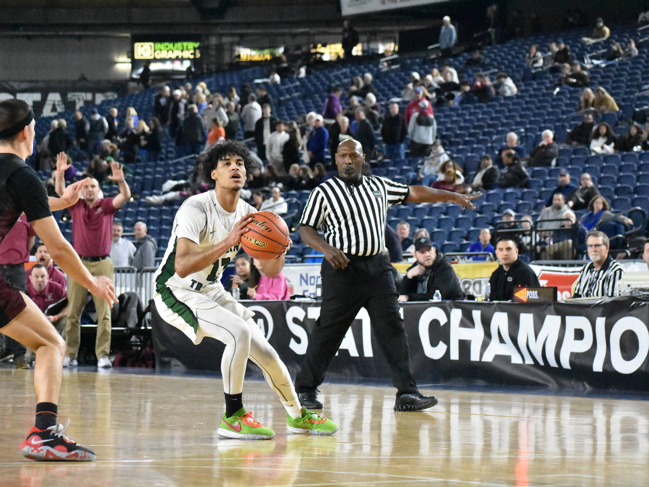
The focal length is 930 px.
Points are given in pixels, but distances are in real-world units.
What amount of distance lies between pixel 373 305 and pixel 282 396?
1.53 meters

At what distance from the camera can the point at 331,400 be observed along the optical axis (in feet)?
24.6

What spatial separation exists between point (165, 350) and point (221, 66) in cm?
2645

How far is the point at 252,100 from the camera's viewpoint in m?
23.4

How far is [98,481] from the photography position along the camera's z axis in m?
3.73

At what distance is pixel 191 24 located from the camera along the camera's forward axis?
37.6 m

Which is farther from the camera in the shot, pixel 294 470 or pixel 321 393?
pixel 321 393

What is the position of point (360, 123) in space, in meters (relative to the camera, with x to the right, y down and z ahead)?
(0.72, -2.39, 18.56)

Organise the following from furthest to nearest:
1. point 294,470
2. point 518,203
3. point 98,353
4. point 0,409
1. point 518,203
2. point 98,353
3. point 0,409
4. point 294,470

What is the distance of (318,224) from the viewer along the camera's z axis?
6801mm

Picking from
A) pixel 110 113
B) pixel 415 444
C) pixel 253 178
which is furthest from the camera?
pixel 110 113

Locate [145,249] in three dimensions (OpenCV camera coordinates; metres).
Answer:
(-2.75, 0.09, 14.31)

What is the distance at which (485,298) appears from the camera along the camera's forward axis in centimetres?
1103

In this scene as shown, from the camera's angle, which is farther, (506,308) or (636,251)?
(636,251)

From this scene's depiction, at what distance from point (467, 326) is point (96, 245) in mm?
4493

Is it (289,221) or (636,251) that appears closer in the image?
(636,251)

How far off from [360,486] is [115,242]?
452 inches

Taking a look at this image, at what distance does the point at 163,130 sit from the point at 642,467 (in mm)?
23686

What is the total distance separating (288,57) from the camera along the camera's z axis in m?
32.8

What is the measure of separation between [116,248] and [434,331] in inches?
267

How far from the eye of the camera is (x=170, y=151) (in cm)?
2568

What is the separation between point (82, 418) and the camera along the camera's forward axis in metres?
6.15

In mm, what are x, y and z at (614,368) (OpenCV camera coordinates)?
(2608, 1118, 8306)
